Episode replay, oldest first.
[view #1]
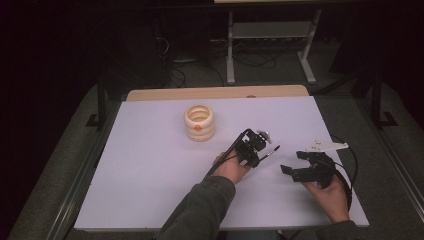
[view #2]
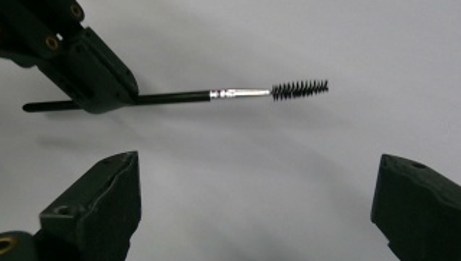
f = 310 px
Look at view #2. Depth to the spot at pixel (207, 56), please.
~22.5 cm
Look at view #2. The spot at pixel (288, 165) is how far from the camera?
~16.9 cm
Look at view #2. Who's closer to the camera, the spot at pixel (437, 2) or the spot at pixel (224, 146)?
the spot at pixel (224, 146)
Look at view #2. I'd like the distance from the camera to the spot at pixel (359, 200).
~15.5 cm
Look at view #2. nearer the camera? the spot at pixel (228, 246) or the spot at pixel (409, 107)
the spot at pixel (228, 246)
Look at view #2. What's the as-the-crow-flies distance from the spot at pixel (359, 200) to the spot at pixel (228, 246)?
~6.8 cm
